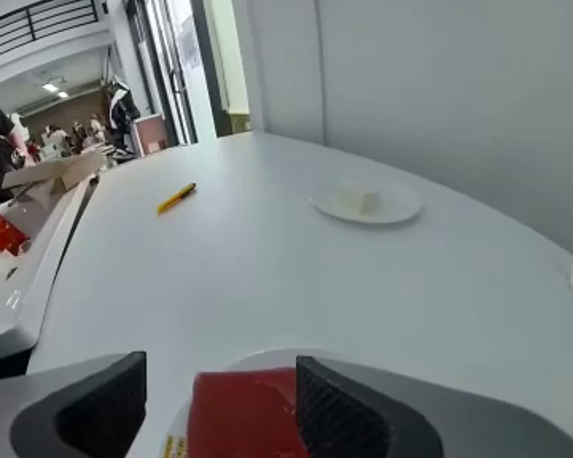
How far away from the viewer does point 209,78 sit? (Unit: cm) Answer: Point 209,78 sits about 163.4 cm away.
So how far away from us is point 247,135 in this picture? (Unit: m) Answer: 0.871 m from the camera.
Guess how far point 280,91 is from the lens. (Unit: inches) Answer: I'd say 30.5 in.
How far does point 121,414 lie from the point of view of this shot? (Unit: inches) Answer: Approximately 2.0 in.
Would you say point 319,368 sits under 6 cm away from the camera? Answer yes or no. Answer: No
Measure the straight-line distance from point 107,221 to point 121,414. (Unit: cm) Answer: Roughly 39.0 cm.
